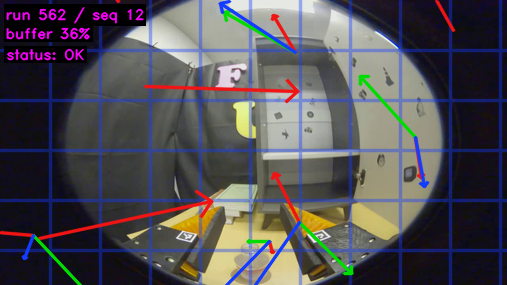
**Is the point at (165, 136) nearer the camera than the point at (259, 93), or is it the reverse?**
The point at (259, 93).

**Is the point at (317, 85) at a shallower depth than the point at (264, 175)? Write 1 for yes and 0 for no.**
0

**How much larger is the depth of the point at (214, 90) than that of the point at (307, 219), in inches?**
34 inches.

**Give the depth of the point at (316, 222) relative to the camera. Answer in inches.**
3 inches.

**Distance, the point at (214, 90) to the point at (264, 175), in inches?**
37 inches.

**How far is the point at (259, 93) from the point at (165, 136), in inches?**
33 inches.

